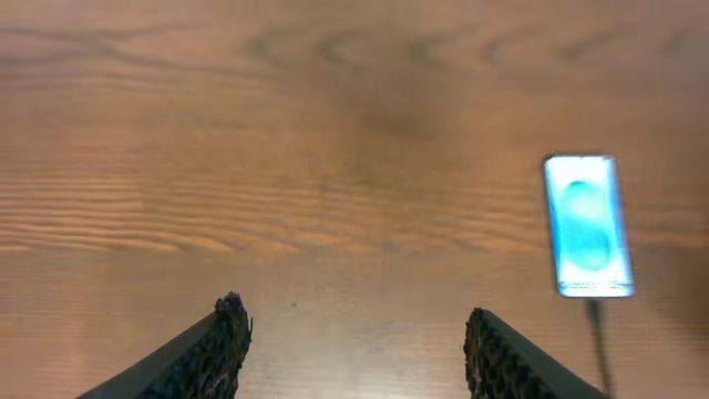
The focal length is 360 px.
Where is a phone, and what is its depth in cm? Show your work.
Position in the image: (589, 245)
Edges: (578, 155), (597, 297)
Size in the image = sqrt((597 - 578)^2 + (297 - 155)^2) = 143 px
Real size ≈ 15.7 cm
Depth = focal length * real size / size in the image = 360 * 15.7 / 143 = 39.5 cm
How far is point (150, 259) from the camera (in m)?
0.386
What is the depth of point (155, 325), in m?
0.372
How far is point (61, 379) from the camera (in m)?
0.359
